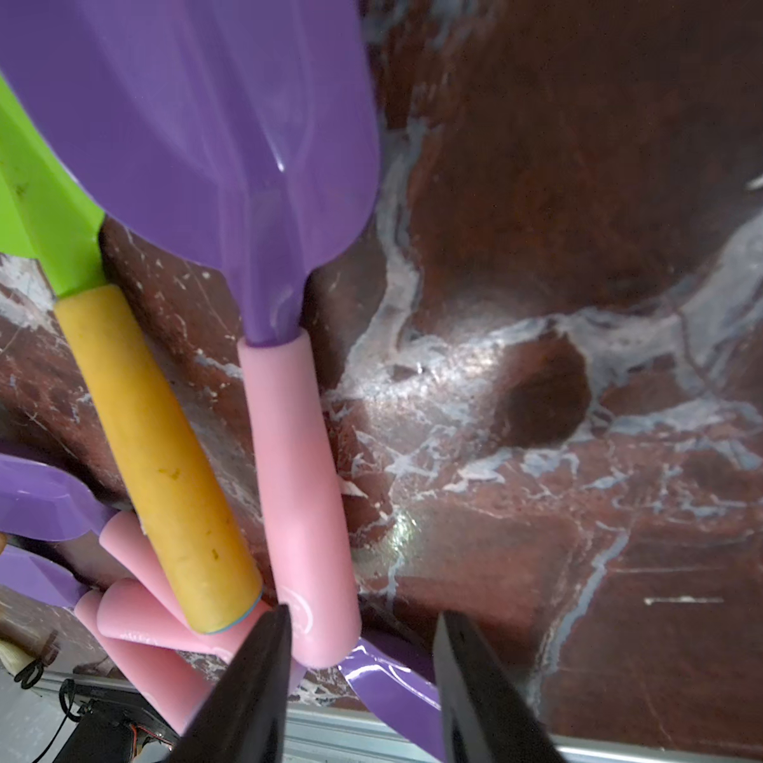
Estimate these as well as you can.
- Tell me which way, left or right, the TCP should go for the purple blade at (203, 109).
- left
